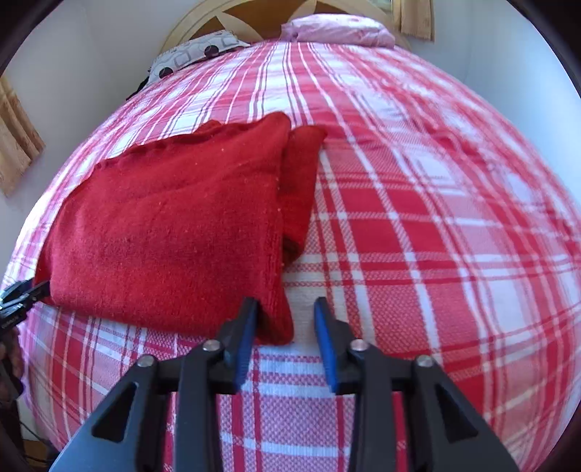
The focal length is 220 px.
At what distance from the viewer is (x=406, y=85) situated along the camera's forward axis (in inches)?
13.44

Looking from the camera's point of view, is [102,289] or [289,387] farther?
[102,289]

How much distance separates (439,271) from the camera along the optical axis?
12.7 centimetres

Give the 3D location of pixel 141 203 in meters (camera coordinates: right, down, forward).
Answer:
(-0.143, -0.045, 0.188)

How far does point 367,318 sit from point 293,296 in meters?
0.05

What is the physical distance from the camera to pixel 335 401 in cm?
9.7

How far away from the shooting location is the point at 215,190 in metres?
0.16

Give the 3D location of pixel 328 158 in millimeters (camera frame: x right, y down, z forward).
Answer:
(46, -92, 212)

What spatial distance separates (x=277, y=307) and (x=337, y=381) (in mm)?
54

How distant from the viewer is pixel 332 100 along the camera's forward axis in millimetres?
290

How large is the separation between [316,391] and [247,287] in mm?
72

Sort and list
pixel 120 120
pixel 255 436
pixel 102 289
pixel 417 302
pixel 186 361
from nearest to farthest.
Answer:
1. pixel 186 361
2. pixel 255 436
3. pixel 417 302
4. pixel 102 289
5. pixel 120 120

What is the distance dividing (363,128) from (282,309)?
0.797 ft

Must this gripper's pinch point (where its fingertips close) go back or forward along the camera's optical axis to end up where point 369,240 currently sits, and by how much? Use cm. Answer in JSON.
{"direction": "forward", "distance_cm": 2.0}

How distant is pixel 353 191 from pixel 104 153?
0.53 meters

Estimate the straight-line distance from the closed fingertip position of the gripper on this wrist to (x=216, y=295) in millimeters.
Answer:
43

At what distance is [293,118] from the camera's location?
0.27 m

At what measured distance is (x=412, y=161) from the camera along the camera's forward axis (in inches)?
7.79

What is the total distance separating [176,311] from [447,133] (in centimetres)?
39.2

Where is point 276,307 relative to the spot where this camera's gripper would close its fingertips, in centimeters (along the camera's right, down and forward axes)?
(-0.5, -0.7, -1.9)

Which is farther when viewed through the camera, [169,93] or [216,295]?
[169,93]

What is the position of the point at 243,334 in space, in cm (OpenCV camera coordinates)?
(-1.6, 3.4, 8.3)

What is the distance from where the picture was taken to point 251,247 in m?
0.13

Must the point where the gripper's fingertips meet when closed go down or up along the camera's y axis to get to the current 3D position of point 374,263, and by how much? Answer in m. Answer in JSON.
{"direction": "up", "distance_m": 0.027}

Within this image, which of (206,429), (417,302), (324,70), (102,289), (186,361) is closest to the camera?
(206,429)

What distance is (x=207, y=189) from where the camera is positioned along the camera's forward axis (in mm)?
167

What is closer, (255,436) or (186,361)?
(186,361)
